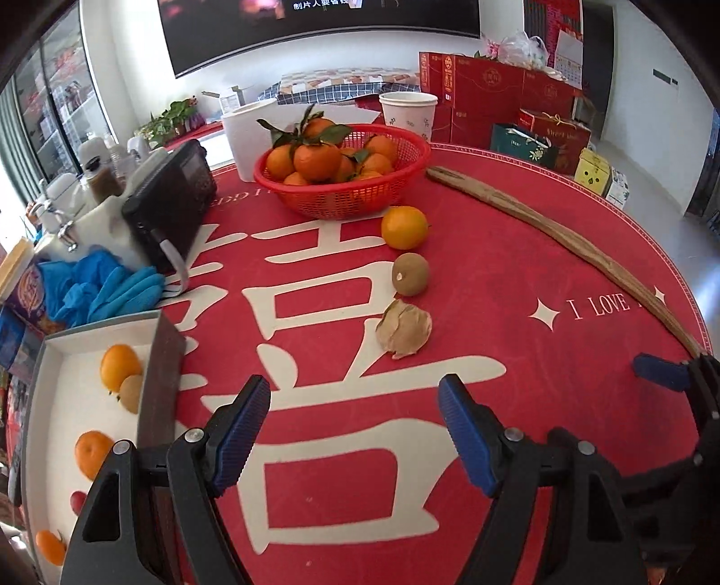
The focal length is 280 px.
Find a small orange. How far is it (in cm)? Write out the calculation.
Pixel: (403, 226)
Edge pixels: (381, 228), (428, 228)
Size in pixels = 428 − 381 = 47 px
Physical size ≈ 3.4 cm
Depth = focal length × physical size / size in pixels = 280 × 3.4 / 47 = 20.3 cm
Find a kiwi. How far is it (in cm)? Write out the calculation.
Pixel: (411, 269)
Edge pixels: (410, 252), (410, 296)
Size in pixels = 296 − 252 = 44 px
Physical size ≈ 2.8 cm
Depth = focal length × physical size / size in pixels = 280 × 2.8 / 44 = 17.8 cm
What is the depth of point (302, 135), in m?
0.218
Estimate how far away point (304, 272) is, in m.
0.207
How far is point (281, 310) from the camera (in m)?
0.188
